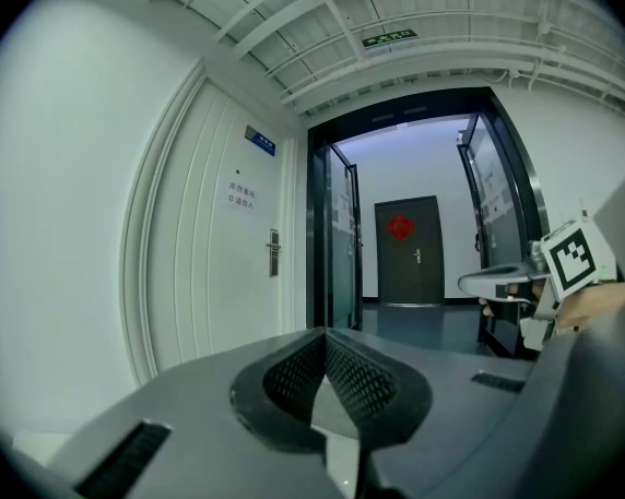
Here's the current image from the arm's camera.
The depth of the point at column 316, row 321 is 1.41 m.
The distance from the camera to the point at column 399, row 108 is 1.19 m.
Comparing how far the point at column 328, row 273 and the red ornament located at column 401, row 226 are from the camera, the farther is the red ornament located at column 401, row 226.
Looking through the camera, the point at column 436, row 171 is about 3.10 m away.
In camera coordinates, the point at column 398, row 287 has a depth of 3.42 m.
